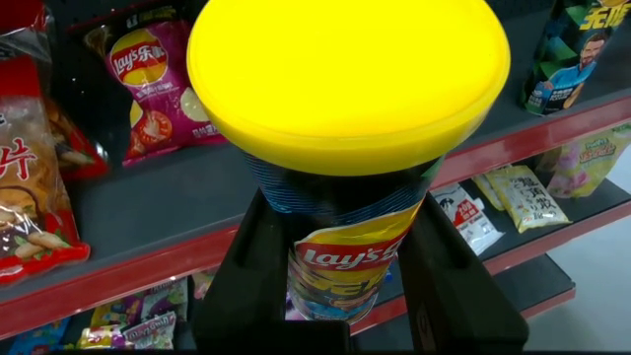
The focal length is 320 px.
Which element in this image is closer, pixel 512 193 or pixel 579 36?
pixel 579 36

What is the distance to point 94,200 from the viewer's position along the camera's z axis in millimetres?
412

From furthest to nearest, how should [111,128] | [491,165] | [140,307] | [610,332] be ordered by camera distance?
[610,332] → [140,307] → [111,128] → [491,165]

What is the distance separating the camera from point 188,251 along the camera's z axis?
13.59 inches

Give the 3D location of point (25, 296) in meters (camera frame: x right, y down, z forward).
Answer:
(-0.301, 0.118, 0.327)

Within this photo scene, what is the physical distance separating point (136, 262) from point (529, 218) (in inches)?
33.19

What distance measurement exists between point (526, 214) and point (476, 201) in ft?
0.405

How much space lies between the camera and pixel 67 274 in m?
0.336

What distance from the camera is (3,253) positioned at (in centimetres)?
32.5

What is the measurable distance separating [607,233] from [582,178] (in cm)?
78.6

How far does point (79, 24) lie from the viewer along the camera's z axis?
17.36 inches

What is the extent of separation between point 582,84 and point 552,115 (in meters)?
0.051

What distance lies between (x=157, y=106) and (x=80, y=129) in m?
0.138

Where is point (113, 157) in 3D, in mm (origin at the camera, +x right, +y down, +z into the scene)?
(-302, -37, 473)

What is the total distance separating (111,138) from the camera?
1.657 ft

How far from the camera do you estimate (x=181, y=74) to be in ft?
1.414

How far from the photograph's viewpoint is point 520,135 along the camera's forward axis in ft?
1.352

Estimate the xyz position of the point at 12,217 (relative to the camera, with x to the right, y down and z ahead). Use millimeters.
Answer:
(-317, 37, 330)

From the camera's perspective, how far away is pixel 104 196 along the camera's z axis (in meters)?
0.415

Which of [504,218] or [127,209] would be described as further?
[504,218]

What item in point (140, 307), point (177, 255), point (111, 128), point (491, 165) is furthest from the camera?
point (140, 307)

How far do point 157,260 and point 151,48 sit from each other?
0.272 meters

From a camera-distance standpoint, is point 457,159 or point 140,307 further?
point 140,307
